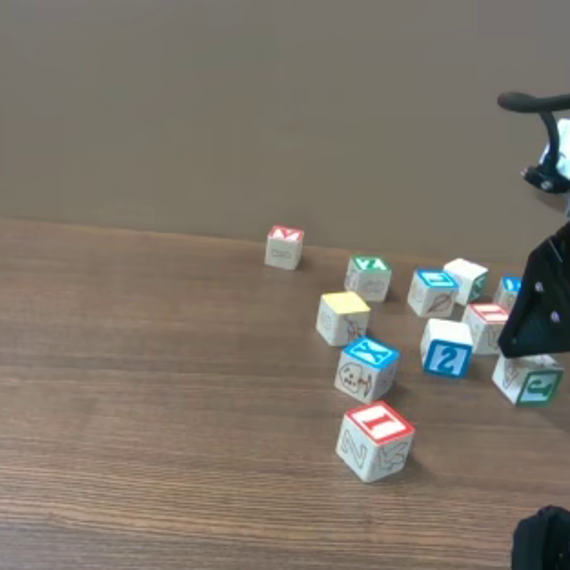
For a 0.07 m opening, is the pale cube near (376, 437) narrow enough? -> Yes
